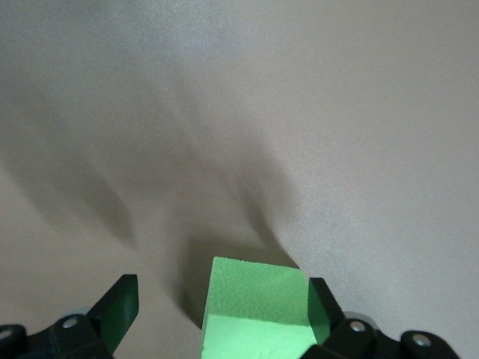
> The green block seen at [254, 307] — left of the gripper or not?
No.
